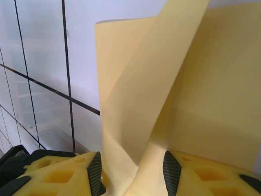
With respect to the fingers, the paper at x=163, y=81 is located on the right.
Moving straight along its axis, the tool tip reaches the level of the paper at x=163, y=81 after 1 centimetre.
